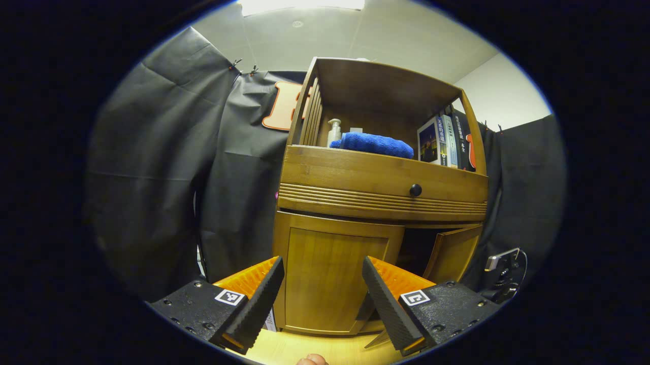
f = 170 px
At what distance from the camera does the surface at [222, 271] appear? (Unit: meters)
Estimated at 0.523 meters.
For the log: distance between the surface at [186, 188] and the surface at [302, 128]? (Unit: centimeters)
Around 45.8 centimeters, point to point.
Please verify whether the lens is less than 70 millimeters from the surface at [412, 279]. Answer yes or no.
no
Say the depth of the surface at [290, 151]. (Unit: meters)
The depth is 0.319 meters.
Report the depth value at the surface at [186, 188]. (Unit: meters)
Looks like 0.404 meters.
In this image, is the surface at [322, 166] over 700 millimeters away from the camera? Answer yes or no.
no
